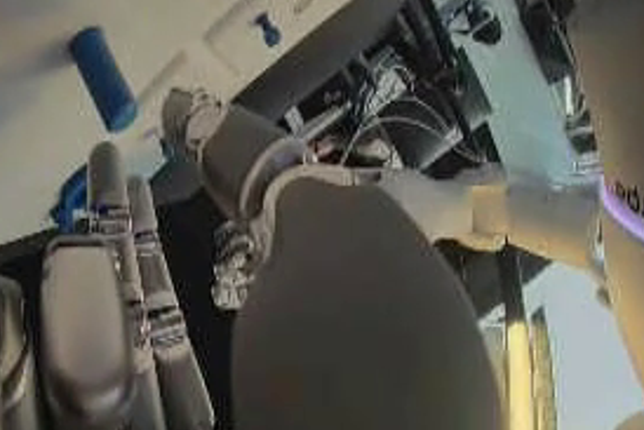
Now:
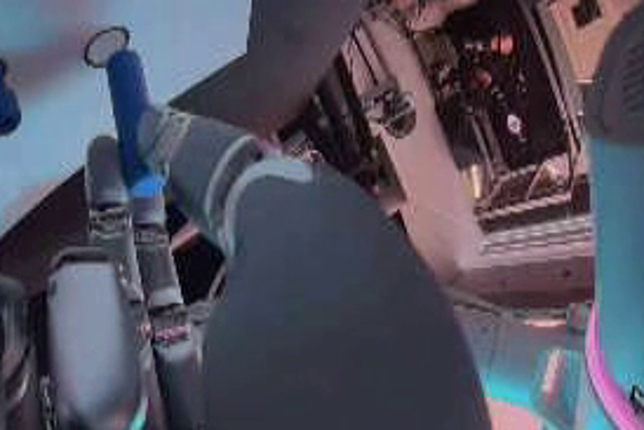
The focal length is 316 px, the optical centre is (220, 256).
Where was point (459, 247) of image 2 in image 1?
[551, 164]
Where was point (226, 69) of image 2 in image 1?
[346, 6]
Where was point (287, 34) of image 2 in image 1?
out of view
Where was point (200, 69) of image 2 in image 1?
[333, 8]
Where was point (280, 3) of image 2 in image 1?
out of view
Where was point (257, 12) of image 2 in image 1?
out of view
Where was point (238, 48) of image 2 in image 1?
out of view
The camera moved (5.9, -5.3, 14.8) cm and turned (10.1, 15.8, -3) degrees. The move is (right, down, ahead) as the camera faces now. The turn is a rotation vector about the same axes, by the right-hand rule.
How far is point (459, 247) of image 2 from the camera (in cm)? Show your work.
Same point in image 1: (551, 164)
Lens distortion: too large to triangulate
Depth ≈ 268.6 cm
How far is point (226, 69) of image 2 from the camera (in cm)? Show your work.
Same point in image 1: (346, 6)
Lens distortion: too large to triangulate
Depth ≈ 23.7 cm
